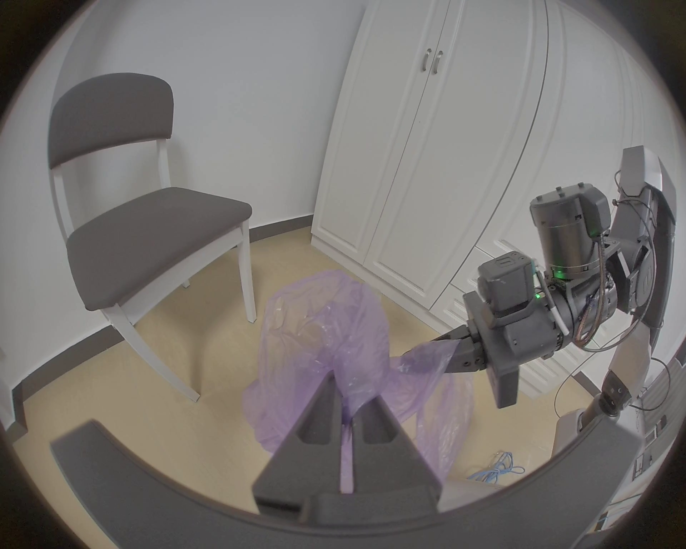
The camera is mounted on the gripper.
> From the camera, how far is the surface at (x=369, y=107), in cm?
61.3 cm
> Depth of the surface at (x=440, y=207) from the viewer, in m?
0.628 m
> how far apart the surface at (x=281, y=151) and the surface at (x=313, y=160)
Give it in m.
0.259 m
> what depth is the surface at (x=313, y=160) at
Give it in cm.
105.5 cm
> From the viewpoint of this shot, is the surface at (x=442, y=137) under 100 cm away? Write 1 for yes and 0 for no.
1
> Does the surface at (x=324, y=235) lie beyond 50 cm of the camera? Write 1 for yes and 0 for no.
1
